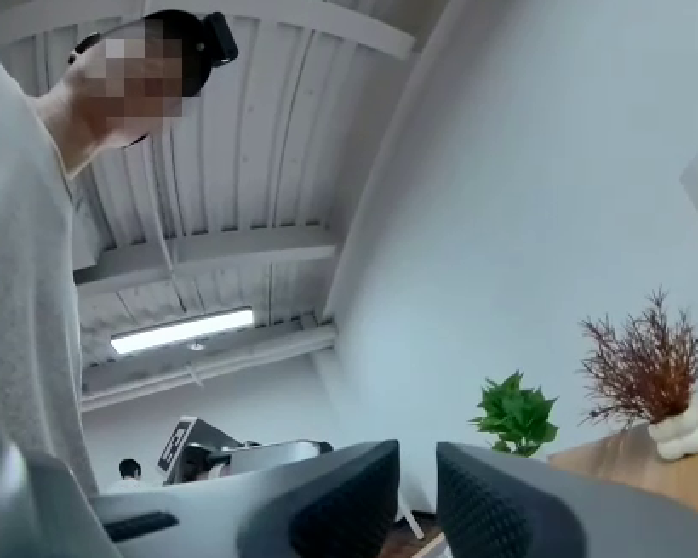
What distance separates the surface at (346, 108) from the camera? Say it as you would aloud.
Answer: six feet
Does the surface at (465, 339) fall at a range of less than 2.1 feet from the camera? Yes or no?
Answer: no
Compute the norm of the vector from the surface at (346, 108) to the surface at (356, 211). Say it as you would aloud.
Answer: three feet
